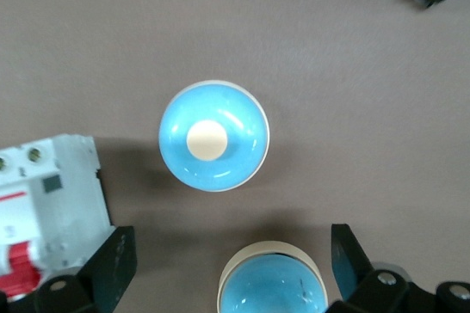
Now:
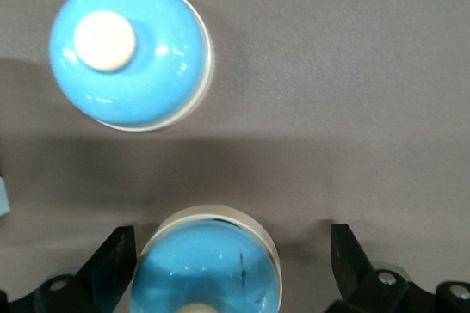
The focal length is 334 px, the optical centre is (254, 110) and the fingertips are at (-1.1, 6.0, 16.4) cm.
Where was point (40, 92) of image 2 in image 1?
[139, 162]
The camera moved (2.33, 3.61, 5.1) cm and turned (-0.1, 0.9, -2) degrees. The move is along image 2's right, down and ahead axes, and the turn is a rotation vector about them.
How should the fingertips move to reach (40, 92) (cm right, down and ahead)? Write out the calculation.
Same point in image 1: (139, 162)
Lens distortion: small
With the camera's turn undone = (139, 162) rotated by (0.1, -0.9, 2) degrees = (131, 158)
Disparity in x = 131 - 40 = 91 px
Pixels from centre = 131 - 254 = -123 px
Depth = (focal length * move right - pixels from centre * move ahead) / disparity = (334 * 2.33 - (-123) * 5.1) / 91 = (778.22 - (-627.3)) / 91 = 1405.52 / 91 = 15.4 cm
Right of the camera = (x - centre x) * depth / focal length = (40 - 254) * 15.4 / 334 = -9.9 cm
Down from the camera = (y - centre y) * depth / focal length = (92 - 110) * 15.4 / 334 = -0.8 cm
Offset = (right, down, depth) - fingertips = (-9.9, -0.8, 15.4) - (-1.1, 6.0, 16.4) = (-8.8, -6.8, -1.0) cm
Would closing now pinch that exact spot? no
